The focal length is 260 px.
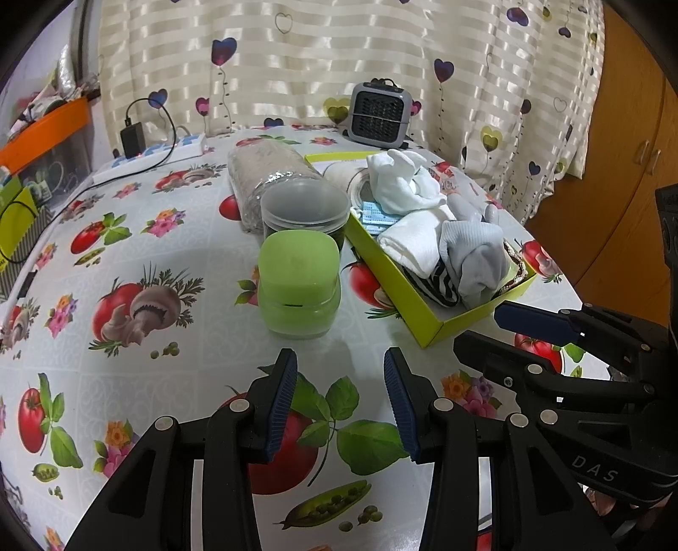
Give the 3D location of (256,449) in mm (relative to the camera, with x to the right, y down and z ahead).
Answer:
(-24, 47, 63)

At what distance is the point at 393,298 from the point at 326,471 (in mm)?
137

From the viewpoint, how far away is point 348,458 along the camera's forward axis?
131 millimetres

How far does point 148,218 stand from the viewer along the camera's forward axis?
0.258 meters

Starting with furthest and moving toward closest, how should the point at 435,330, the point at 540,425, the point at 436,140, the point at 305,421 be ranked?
the point at 436,140
the point at 435,330
the point at 305,421
the point at 540,425

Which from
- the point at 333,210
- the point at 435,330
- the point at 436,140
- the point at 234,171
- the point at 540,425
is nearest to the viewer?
the point at 540,425

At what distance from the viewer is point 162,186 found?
31.0cm

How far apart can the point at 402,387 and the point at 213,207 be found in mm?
288

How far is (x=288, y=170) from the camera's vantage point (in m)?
0.214

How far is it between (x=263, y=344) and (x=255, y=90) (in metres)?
0.543

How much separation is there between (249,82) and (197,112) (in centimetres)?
13.7

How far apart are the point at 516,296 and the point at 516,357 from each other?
6.22 inches

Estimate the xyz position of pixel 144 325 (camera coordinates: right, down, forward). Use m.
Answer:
(-0.158, 0.031, 0.169)

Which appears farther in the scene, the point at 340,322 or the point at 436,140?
the point at 436,140

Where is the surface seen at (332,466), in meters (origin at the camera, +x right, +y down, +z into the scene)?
(-0.003, 0.104, 0.127)

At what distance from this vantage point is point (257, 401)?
82 millimetres

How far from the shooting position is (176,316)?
7.05 inches

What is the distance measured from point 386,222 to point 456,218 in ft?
0.227

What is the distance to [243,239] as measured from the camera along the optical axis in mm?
244

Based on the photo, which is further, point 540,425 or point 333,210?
point 333,210

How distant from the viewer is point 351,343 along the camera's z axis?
0.602 feet

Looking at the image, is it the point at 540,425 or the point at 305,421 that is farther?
the point at 305,421

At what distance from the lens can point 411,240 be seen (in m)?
0.187
